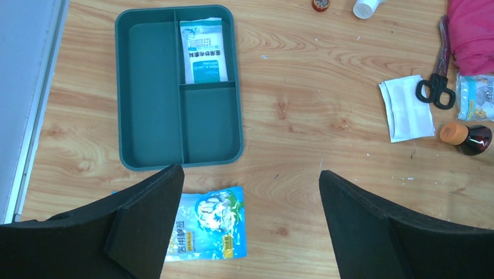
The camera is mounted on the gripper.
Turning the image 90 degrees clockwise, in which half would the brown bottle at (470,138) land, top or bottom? bottom
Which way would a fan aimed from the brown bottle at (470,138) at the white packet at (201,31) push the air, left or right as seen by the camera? left
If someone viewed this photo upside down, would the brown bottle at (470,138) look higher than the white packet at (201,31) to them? yes
